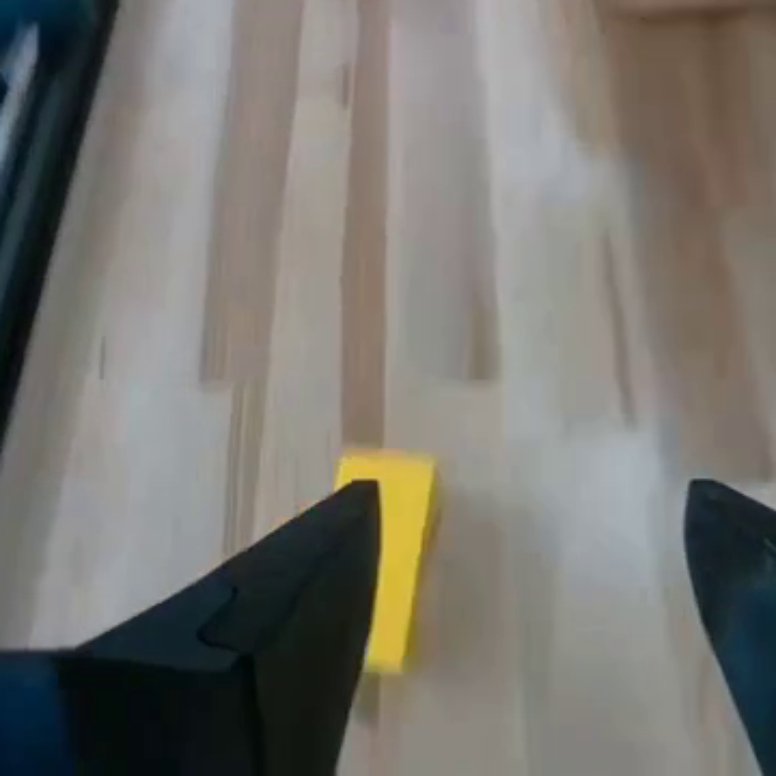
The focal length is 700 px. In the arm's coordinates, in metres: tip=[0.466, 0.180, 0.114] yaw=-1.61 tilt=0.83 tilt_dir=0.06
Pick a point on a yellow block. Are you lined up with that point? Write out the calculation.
Yellow block: at (402, 473)
Spot straight below the gripper: (552, 630)
Offset right in the image ≈ -0.042 m
Offset up in the image ≈ 0.040 m
Image right, in the arm's axes = (cos(yaw), sin(yaw)) = (cos(-1.61), sin(-1.61)) = (-0.039, -0.999)
Image up, in the arm's axes = (-sin(yaw), cos(yaw)) = (0.999, -0.039)
Move = offset right * image right + offset up * image up = -0.042 * (-0.039, -0.999) + 0.040 * (0.999, -0.039) = (0.042, 0.040) m
Target = tip + move = (0.466, 0.180) + (0.042, 0.040) = (0.508, 0.220) m
Length of the move = sqrt(0.042^2 + 0.040^2) = 0.058 m
Lined up (within 0.02 m)? 0.058 >= 0.02, so no
